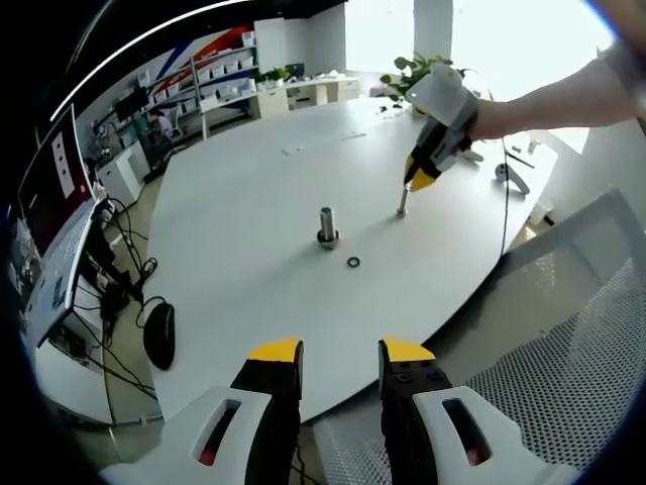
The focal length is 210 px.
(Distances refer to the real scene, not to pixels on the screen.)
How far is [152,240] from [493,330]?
0.710 m

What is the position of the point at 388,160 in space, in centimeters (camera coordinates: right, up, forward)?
(13.8, 23.6, 53.8)

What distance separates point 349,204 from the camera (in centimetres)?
41.5

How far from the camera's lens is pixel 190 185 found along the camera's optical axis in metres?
0.532

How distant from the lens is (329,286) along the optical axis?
0.299m

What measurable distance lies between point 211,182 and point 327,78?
326.3 centimetres

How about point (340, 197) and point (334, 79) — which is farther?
point (334, 79)

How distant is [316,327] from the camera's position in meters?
0.259

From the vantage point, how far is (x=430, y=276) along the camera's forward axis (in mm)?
300

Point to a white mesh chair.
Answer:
(565,333)

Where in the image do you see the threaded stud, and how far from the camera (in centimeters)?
(327,226), 31.3 centimeters

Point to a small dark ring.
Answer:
(354, 263)

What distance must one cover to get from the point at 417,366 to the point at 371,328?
7.26 inches

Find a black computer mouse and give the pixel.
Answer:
(158, 334)

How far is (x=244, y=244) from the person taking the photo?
35.9 cm

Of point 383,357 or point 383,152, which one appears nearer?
point 383,357

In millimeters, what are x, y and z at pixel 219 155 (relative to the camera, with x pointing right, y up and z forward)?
(-441, 344, 662)

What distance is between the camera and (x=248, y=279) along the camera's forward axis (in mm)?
310

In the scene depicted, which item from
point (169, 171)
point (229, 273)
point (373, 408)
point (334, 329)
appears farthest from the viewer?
point (169, 171)

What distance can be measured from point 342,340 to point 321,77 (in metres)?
3.732

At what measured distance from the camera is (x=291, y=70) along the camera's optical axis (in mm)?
2744
